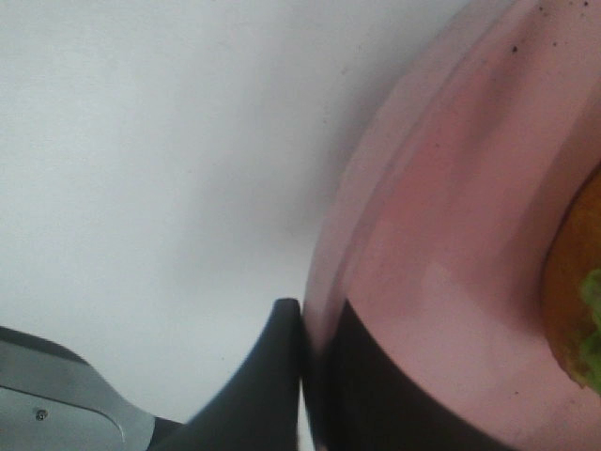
which farther the spot at (x=110, y=188) vs the spot at (x=139, y=407): the spot at (x=139, y=407)
the spot at (x=269, y=18) distance to camera: 7.4 inches
the spot at (x=551, y=298) z-depth: 5.8 inches
sensor-to-spot at (x=351, y=119) distance: 8.0 inches
3D dist the spot at (x=100, y=359) to the spot at (x=269, y=18): 6.6 inches
measured depth of the spot at (x=100, y=359): 8.5 inches
